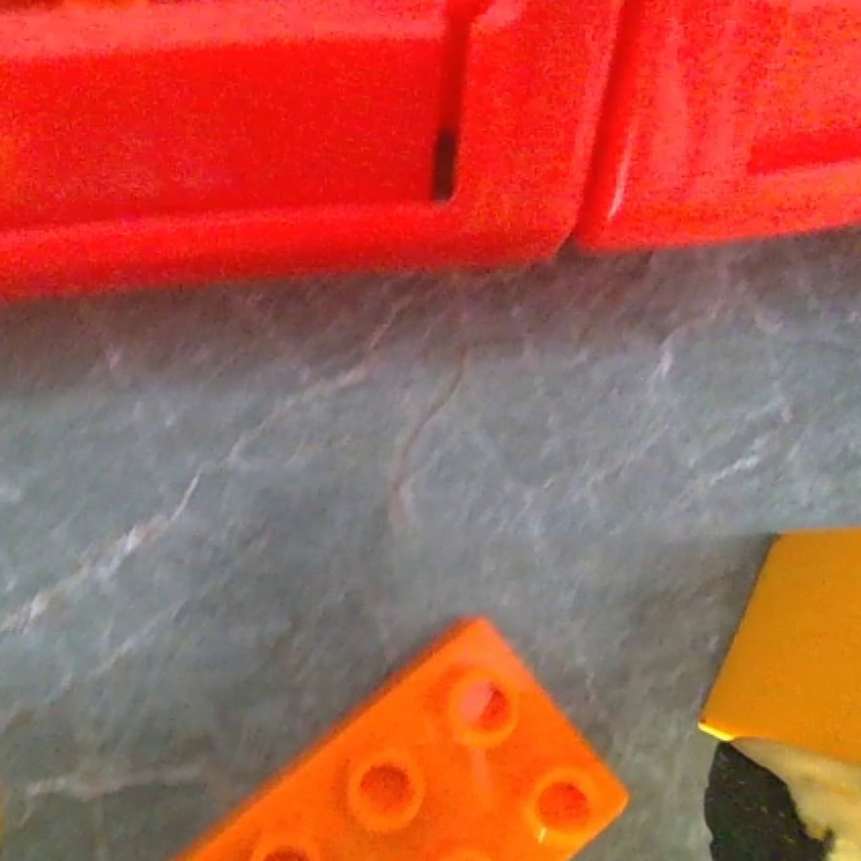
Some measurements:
Does the extended centerline of the gripper come within 30 millimetres of the orange brick? (Y/N) Answer: Y.
What's the depth of the orange brick in this frame? Answer: ~101 millimetres.
